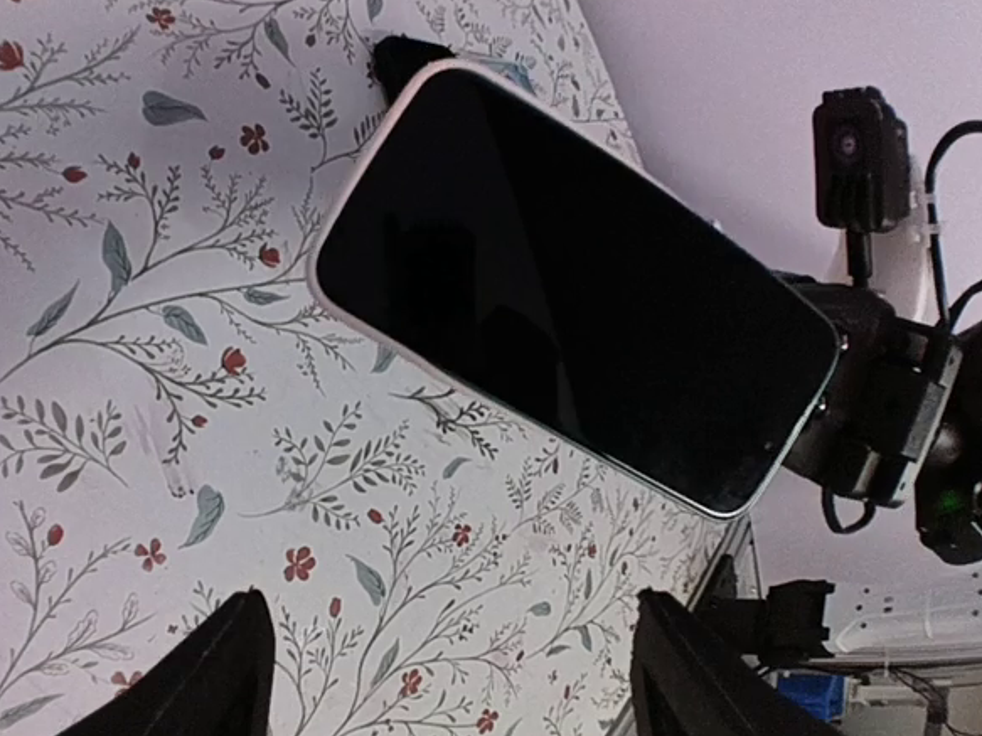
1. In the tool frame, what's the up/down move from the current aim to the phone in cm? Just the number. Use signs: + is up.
+3.7
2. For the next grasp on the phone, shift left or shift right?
right
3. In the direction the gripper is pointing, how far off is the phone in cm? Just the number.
7.2
